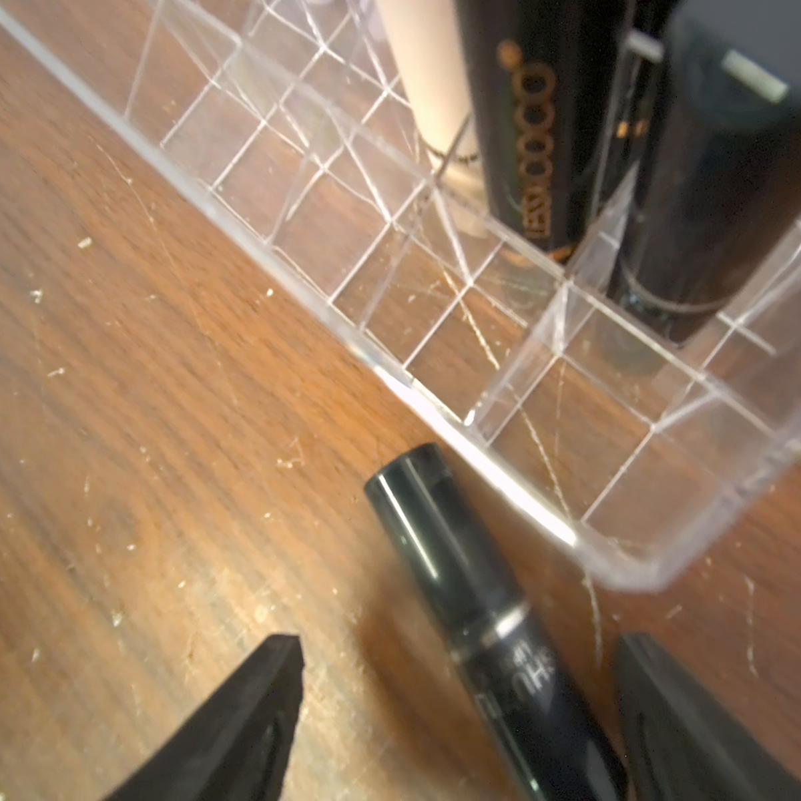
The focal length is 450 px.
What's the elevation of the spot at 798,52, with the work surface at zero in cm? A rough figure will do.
7
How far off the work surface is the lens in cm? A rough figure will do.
12
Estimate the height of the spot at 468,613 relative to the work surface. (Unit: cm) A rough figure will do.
2
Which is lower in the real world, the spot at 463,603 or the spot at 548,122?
spot at 463,603
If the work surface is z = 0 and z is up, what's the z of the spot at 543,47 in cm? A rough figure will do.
7
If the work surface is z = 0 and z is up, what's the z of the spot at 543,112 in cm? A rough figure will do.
6
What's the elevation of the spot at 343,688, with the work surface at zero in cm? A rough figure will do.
0
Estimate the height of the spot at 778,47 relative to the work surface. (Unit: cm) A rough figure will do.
7
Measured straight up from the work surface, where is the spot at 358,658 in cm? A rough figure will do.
0
